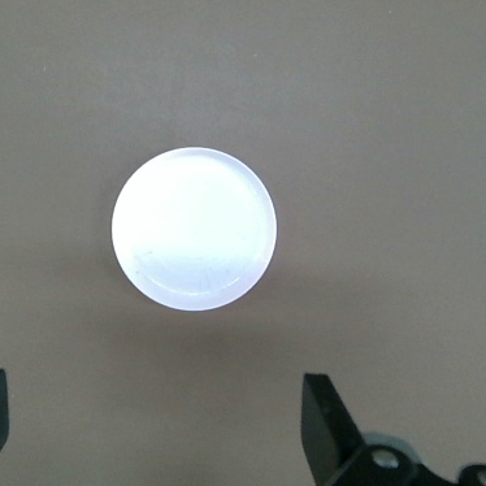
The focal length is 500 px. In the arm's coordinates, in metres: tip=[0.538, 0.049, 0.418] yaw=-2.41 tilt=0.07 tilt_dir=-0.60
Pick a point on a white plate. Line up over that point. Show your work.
White plate: at (194, 220)
Spot straight below the gripper: (186, 238)
Error right in the image ~ 0.009 m
Error up in the image ~ 0.020 m
Image right, in the arm's axes = (cos(yaw), sin(yaw)) = (cos(-2.41), sin(-2.41)) = (-0.744, -0.668)
Image up, in the arm's axes = (-sin(yaw), cos(yaw)) = (0.668, -0.744)
Move = error right * image right + error up * image up = 0.009 * (-0.744, -0.668) + 0.020 * (0.668, -0.744) = (0.007, -0.021) m
Target = tip + move = (0.538, 0.049) + (0.007, -0.021) = (0.545, 0.028) m
Length of the move = sqrt(0.007**2 + (-0.021)**2) = 0.022 m
Lined up already (within 0.02 m)? 0.022 >= 0.02, so no
